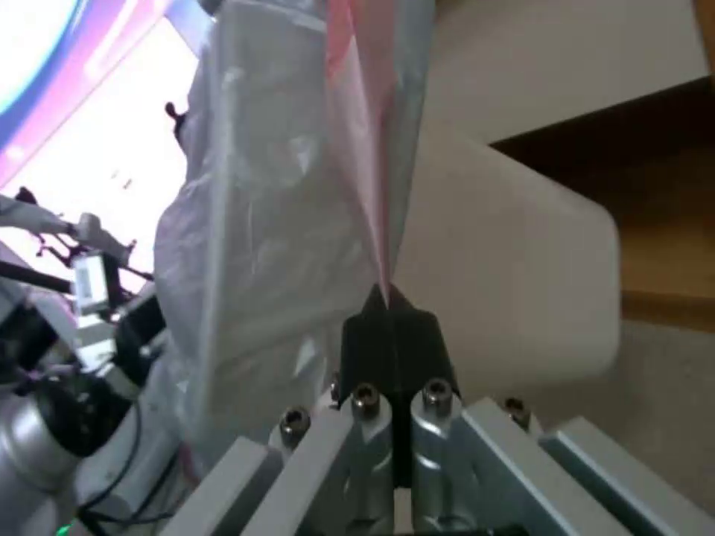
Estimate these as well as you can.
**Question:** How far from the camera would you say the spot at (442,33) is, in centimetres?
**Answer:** 41.3 cm.

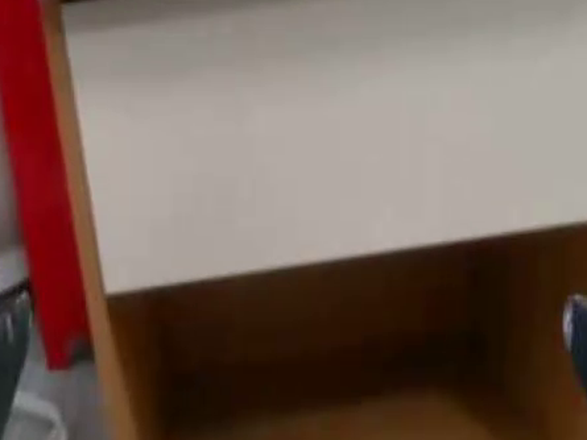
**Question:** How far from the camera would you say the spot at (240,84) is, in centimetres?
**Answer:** 41.3 cm.

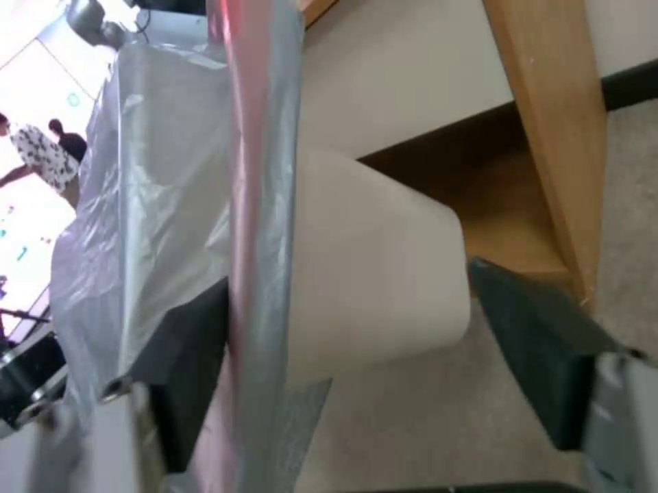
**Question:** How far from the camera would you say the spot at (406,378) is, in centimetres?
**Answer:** 59.6 cm.

